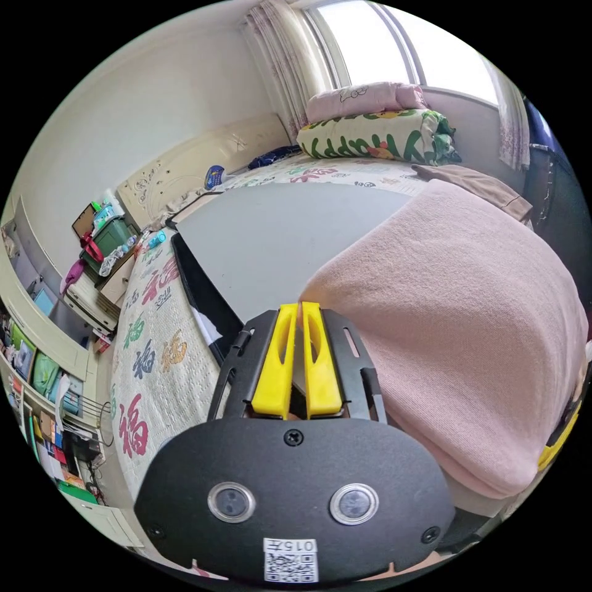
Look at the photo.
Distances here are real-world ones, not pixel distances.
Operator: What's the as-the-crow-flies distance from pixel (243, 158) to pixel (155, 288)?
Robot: approx. 2.638 m
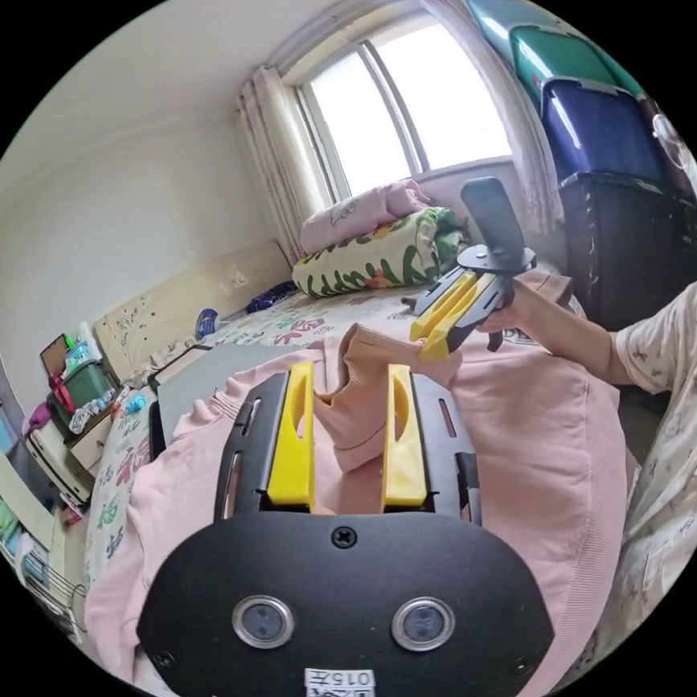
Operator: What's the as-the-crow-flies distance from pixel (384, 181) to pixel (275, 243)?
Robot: approx. 1.894 m
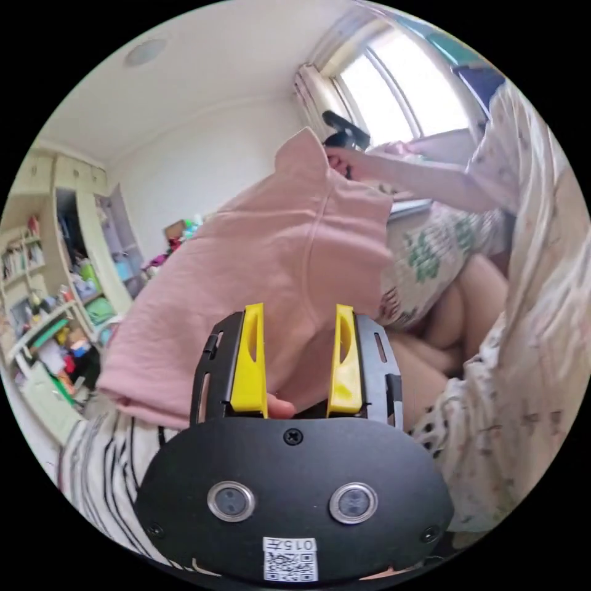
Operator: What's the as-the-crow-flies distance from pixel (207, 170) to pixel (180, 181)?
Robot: approx. 0.583 m
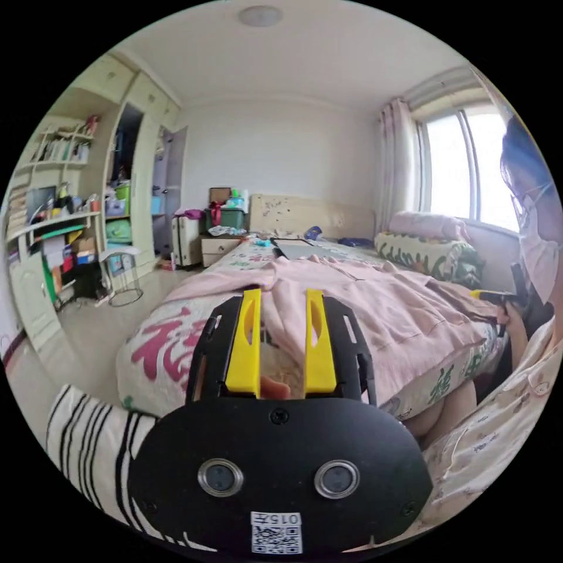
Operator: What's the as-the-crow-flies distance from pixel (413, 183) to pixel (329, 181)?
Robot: approx. 1.719 m
